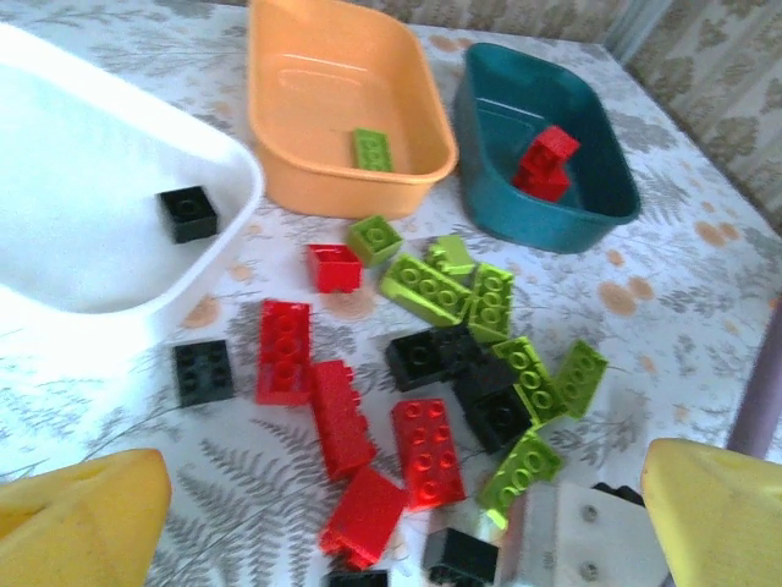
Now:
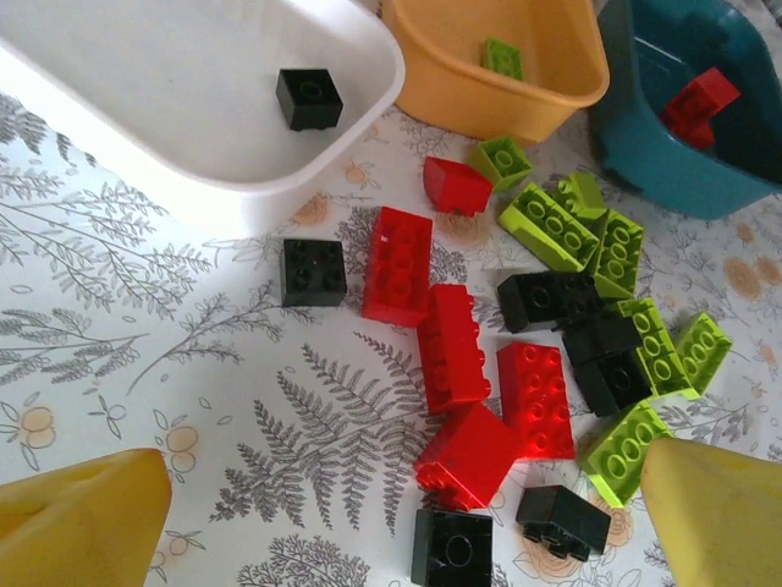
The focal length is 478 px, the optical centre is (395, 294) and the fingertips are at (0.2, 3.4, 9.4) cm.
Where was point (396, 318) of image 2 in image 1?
[287, 399]
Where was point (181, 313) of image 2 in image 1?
[79, 433]
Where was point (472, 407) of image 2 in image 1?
[358, 472]
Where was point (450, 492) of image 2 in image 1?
[347, 554]
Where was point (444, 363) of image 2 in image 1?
[331, 434]
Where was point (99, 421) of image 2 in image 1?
out of view
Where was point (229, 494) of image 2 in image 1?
out of view
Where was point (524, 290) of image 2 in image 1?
[404, 352]
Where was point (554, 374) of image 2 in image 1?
[437, 424]
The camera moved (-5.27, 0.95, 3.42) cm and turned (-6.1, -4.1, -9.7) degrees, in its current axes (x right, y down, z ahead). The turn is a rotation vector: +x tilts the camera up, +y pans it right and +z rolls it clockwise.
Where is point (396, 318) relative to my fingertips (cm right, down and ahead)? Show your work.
Same point in image 1: (287, 399)
Lens distortion: small
With the camera's turn undone = (287, 399) rotated by (6.1, 4.1, 9.7) degrees = (312, 330)
Parallax in x = 312 − 396 = -84 px
Pixels from centre = 312 − 395 = -83 px
Depth = (focal length × move right − pixels from centre × move ahead) / parallax = (478 × (-5.27) − (-83) × 3.42) / (-84) = (-2519.06 − (-283.86)) / (-84) = -2235.2 / (-84) = 26.6 cm
Right of the camera = (x − centre x) × depth / focal length = (396 − 395) × 26.6 / 478 = 0.1 cm
Down from the camera = (y − centre y) × depth / focal length = (318 − 294) × 26.6 / 478 = 1.3 cm
Offset = (right, down, depth) − fingertips = (0.1, 1.3, 26.6) − (0.2, 3.4, 9.4) = (-0.1, -2.1, 17.2) cm
Between the fingers? no
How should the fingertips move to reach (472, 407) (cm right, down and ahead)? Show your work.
Same point in image 1: (358, 472)
Lens distortion: small
With the camera's turn undone = (358, 472) rotated by (6.1, 4.1, 9.7) degrees = (369, 410)
Parallax in x = 369 − 472 = -103 px
Pixels from centre = 369 − 395 = -26 px
Depth = (focal length × move right − pixels from centre × move ahead) / parallax = (478 × (-5.27) − (-26) × 3.42) / (-103) = (-2519.06 − (-88.92)) / (-103) = -2430.14 / (-103) = 23.6 cm
Right of the camera = (x − centre x) × depth / focal length = (472 − 395) × 23.6 / 478 = 3.8 cm
Down from the camera = (y − centre y) × depth / focal length = (407 − 294) × 23.6 / 478 = 5.6 cm
Offset = (right, down, depth) − fingertips = (3.8, 5.6, 23.6) − (0.2, 3.4, 9.4) = (3.6, 2.2, 14.2) cm
Between the fingers? no
